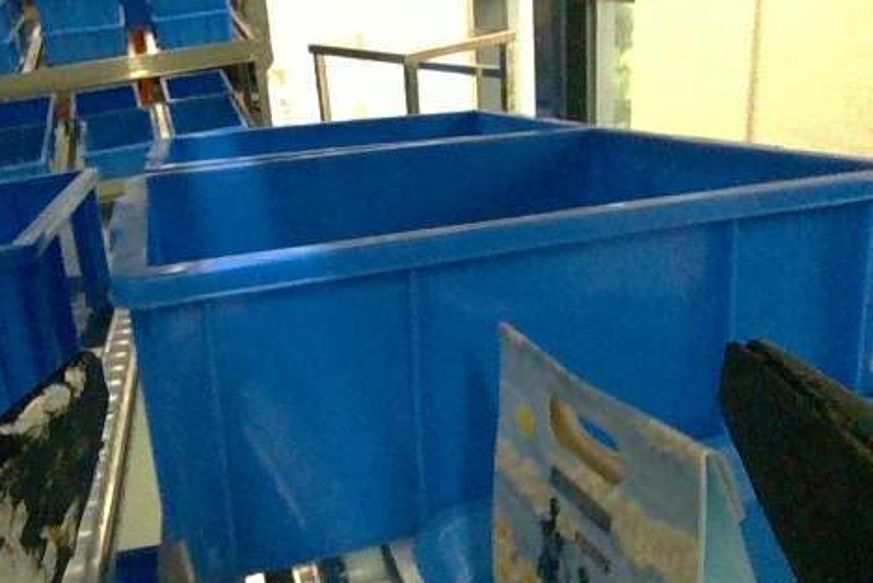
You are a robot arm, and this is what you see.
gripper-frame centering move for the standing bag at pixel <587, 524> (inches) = 3 to the right and 6 down
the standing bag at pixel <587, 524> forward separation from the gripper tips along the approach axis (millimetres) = 94
